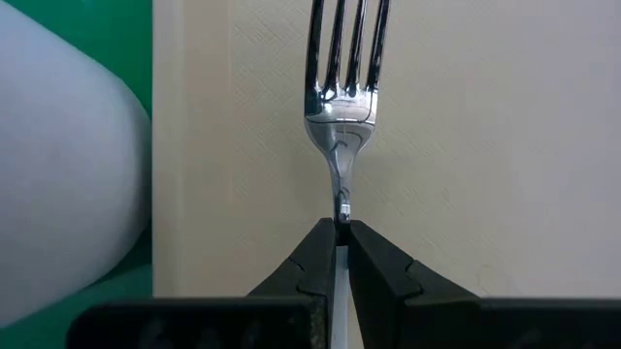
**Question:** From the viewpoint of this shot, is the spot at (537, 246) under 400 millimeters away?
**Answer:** Yes

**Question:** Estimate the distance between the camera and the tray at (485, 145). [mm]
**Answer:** Roughly 153 millimeters

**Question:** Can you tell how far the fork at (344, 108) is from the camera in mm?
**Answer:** Roughly 106 millimeters

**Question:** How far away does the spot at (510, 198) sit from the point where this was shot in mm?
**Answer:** Roughly 153 millimeters

